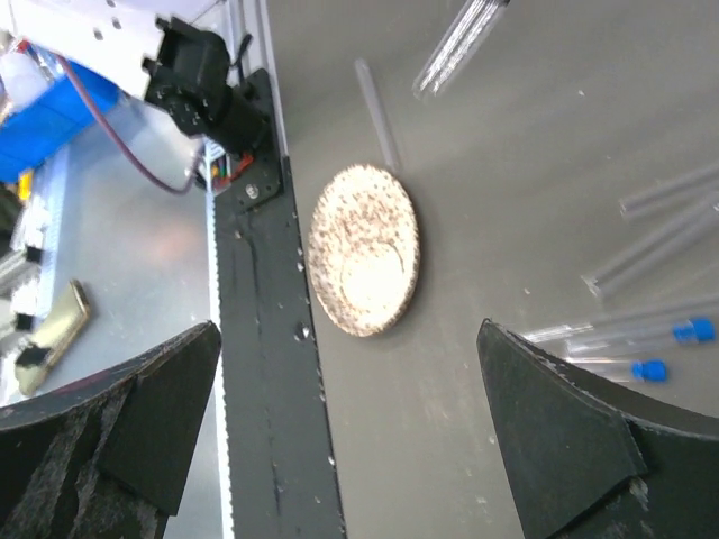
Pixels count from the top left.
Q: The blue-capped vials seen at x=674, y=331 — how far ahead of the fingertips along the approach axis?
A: 2.6 inches.
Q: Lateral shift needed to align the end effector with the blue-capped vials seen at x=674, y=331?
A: 8.0 inches right.
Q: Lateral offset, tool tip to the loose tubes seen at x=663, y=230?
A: 8.3 inches right.
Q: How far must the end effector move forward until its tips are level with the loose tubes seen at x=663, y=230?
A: 5.2 inches.
